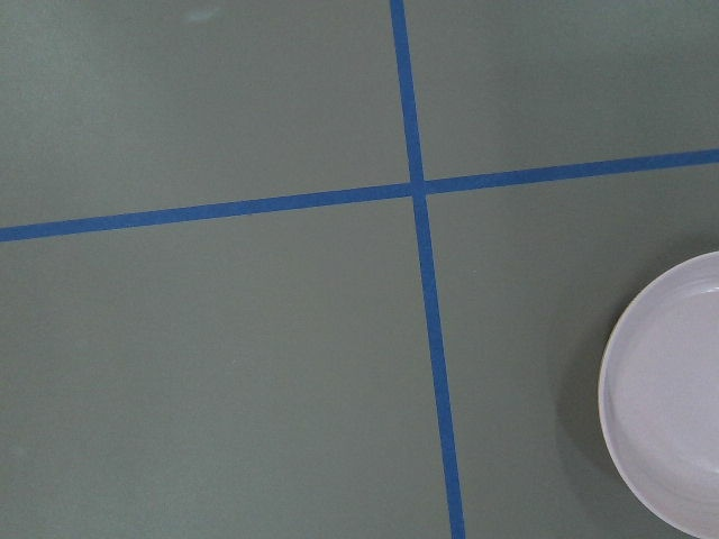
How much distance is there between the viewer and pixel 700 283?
0.366 metres

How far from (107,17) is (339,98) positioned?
17.9 cm

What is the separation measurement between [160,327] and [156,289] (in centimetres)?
2.7

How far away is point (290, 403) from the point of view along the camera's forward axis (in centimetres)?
37.4

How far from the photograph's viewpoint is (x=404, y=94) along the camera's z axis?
1.237 ft

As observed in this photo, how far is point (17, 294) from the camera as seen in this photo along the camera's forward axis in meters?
0.373

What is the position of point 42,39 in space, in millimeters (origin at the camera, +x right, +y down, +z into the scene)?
(-230, -168, 376)

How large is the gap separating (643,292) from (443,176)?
0.156 m

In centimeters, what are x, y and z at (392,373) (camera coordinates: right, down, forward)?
(2.4, 7.3, 37.4)

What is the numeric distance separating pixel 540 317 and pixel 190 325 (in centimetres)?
25.2

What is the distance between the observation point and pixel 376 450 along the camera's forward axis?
37.4 centimetres

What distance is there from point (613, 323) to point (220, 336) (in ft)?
0.928

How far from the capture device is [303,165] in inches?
14.79

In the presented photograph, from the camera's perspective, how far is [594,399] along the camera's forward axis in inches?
14.76

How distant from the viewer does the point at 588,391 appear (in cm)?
37.5

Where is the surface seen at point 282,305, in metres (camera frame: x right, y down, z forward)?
(-0.055, 0.025, 0.374)

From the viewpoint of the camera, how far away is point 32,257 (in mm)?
374

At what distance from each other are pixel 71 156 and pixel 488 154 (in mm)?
300
